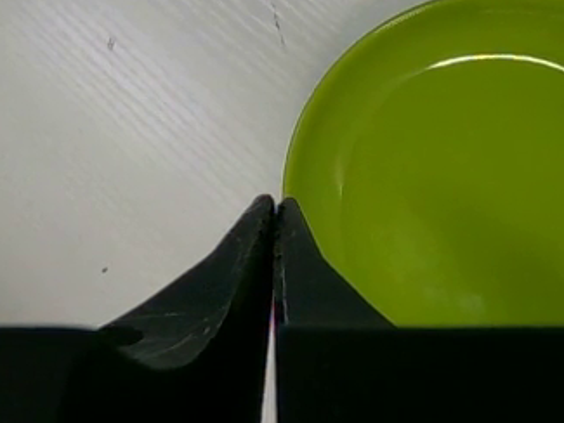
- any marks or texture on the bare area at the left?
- Yes, it has faint diagonal grain lines and a few small dark specks.
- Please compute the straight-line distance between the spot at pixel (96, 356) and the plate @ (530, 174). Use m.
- 0.217 m.
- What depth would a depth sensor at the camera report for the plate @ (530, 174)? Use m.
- 0.231 m.
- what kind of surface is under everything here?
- It's a pale, whitish flat surface that looks like a tabletop.
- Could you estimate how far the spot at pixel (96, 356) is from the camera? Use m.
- 0.037 m.
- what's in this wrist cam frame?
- A green plate lies partly in view on a pale surface, with the dark gripper fingers in the foreground.
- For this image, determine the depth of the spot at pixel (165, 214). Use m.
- 0.285 m.
